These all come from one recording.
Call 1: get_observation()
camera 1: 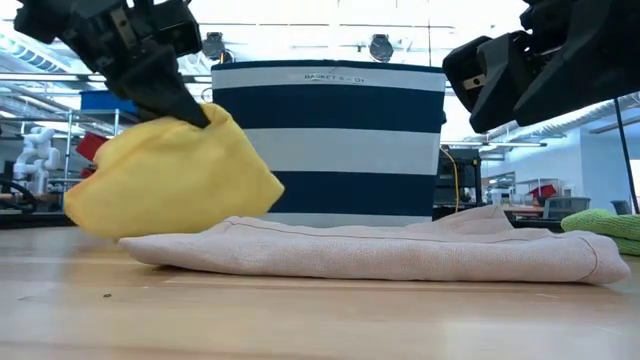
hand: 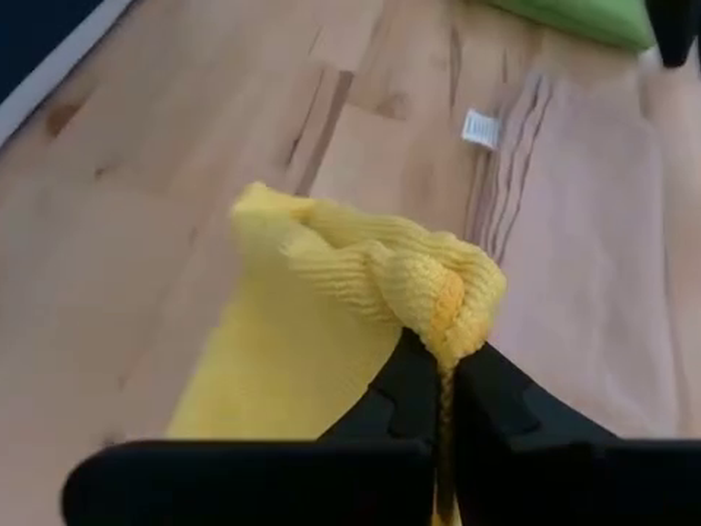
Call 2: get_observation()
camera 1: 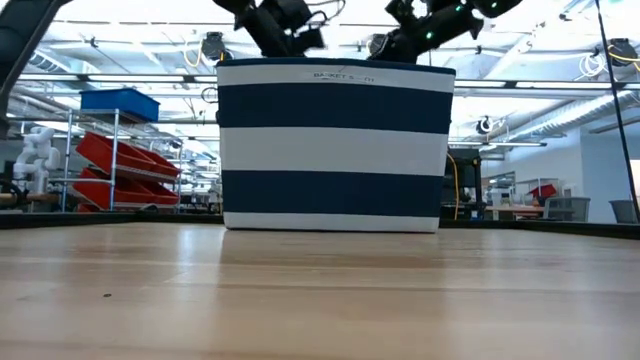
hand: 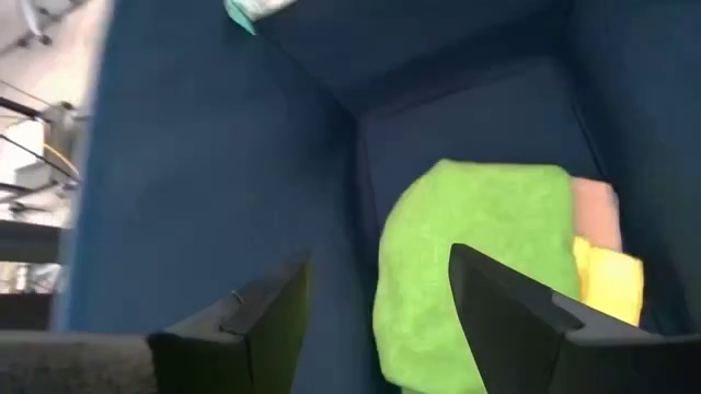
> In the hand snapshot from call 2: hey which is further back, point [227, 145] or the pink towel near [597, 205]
Farther: the pink towel near [597, 205]
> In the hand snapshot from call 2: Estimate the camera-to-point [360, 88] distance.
Somewhere near 0.367 metres.
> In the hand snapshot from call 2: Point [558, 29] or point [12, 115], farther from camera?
Point [12, 115] sits farther back.
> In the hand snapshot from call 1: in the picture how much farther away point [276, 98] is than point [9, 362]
by 0.113 metres
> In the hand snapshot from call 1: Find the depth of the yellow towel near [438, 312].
Approximately 0.092 metres.
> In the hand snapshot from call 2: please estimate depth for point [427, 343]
About 0.241 metres from the camera.
